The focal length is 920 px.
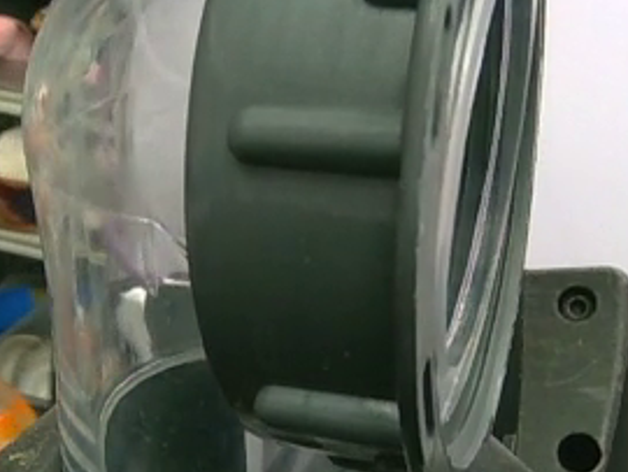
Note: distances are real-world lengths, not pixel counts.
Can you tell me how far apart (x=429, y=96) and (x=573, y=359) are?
4.73 inches

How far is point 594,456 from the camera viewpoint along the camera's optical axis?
16.8 cm

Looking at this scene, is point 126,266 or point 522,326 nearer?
point 126,266

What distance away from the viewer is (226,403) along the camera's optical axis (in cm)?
9.2

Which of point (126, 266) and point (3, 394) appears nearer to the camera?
point (126, 266)

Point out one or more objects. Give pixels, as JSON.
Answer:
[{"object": "clear elbow pipe", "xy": [122, 159]}]

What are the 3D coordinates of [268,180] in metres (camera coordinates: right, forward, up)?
(-0.004, 0.080, 0.005)

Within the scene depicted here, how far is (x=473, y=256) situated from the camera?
0.104 metres

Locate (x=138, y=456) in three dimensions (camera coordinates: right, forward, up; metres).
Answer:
(-0.019, 0.099, -0.024)

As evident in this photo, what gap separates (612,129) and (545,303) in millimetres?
456

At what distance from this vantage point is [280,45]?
0.080 metres

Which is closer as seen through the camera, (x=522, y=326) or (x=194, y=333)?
(x=194, y=333)

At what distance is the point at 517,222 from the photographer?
0.113m

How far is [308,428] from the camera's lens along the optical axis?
0.263 feet

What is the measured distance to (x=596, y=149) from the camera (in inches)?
24.37

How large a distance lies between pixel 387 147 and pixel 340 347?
0.017m

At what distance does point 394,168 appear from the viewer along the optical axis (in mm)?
75

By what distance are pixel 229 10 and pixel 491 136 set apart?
3.8cm
